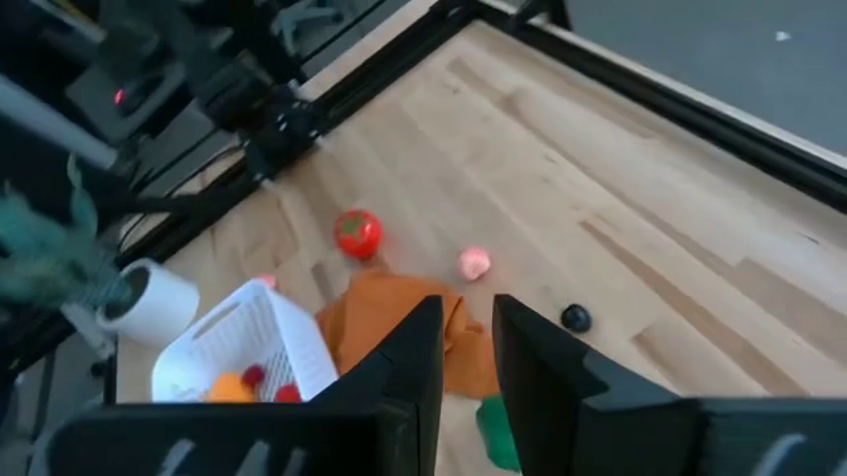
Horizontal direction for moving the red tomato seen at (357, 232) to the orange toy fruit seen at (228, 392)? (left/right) left
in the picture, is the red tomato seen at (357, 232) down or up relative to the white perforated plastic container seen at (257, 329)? up
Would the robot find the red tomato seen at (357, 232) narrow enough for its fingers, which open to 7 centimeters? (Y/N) Y
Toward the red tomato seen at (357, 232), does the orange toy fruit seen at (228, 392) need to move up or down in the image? up
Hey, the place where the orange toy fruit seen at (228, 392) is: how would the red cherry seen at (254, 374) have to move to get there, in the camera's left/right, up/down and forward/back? left: 1.5 centimeters; down: 0.8 centimeters; back: 2.8 centimeters
